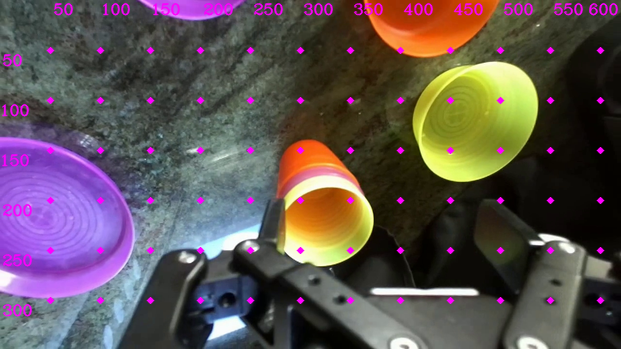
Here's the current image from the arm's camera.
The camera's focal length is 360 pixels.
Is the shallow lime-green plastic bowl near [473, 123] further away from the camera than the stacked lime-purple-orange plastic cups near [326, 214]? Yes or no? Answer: yes
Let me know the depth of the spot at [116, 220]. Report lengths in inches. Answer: 14.9 inches
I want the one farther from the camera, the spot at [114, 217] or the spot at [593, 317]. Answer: the spot at [114, 217]
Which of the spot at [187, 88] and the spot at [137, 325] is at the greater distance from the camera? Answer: the spot at [187, 88]
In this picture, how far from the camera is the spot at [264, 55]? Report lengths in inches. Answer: 12.9 inches
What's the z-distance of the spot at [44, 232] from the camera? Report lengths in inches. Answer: 14.5 inches
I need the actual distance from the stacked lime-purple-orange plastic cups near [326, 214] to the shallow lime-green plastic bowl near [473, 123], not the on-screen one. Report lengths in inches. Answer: 7.7 inches
